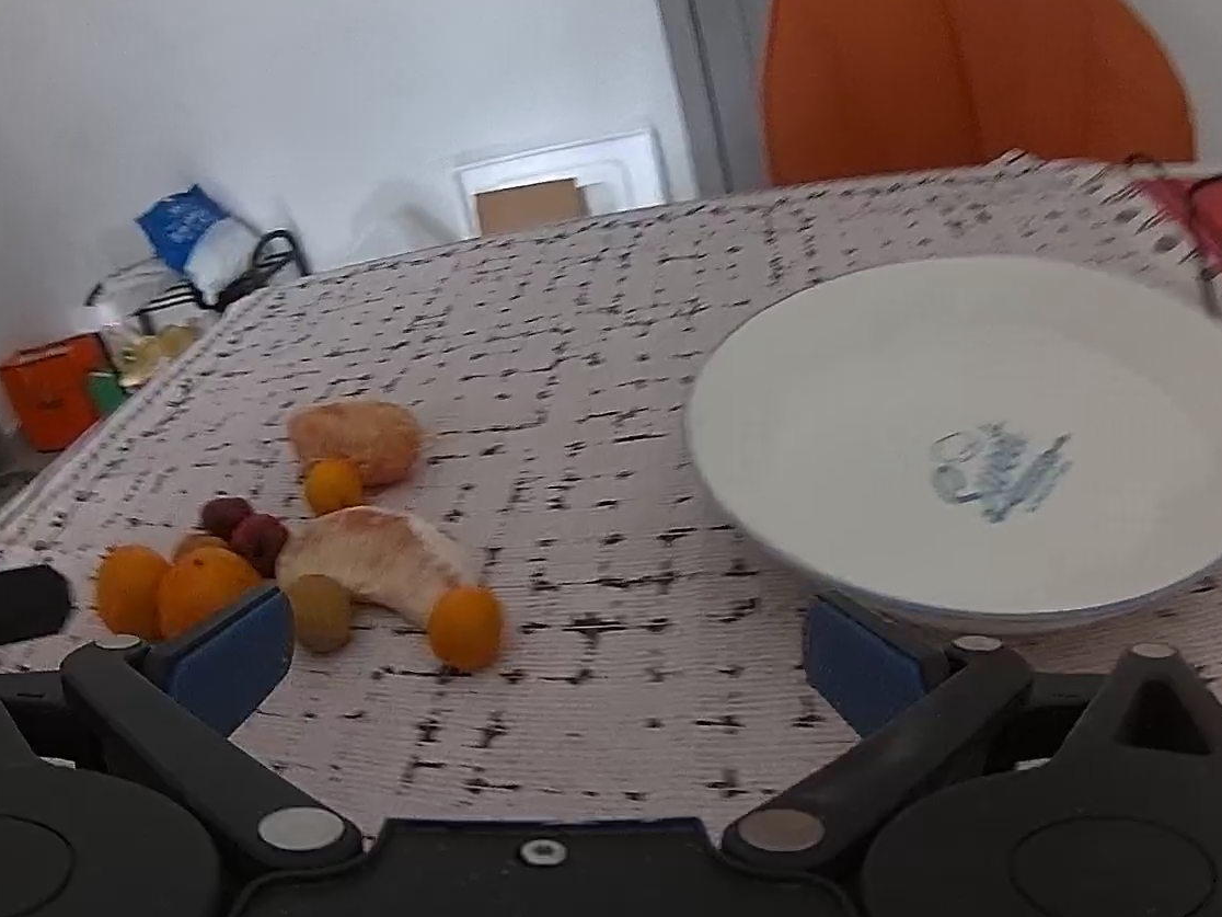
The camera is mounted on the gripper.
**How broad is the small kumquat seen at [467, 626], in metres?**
About 0.024 m.

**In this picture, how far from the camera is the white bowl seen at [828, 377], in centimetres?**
It's about 30.1 cm away.

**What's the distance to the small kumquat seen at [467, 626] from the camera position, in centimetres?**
The depth is 23.9 cm.

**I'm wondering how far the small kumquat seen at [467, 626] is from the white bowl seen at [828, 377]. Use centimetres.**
Looks like 16.5 cm.

